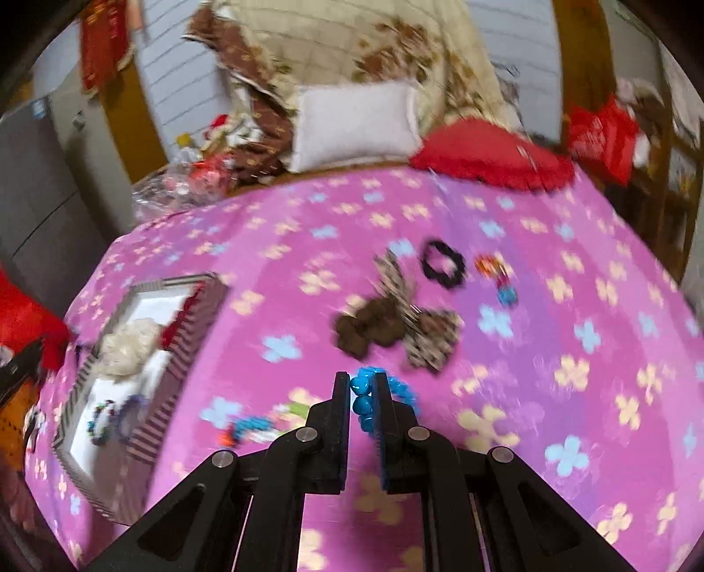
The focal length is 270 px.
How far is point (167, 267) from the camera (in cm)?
45.2
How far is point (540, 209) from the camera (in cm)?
38.1
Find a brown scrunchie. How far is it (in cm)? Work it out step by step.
Location: (377, 322)
Edge pixels: (336, 342), (399, 314)
Span in pixels = sqrt((399 - 336)**2 + (342 - 314)**2) = 69 px
Actual span ~ 6.2 cm
Depth = focal length * actual span / span in pixels = 270 * 6.2 / 69 = 24.3 cm
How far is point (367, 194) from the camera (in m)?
0.486
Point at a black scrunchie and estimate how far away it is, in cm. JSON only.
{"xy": [448, 283], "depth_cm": 28.1}
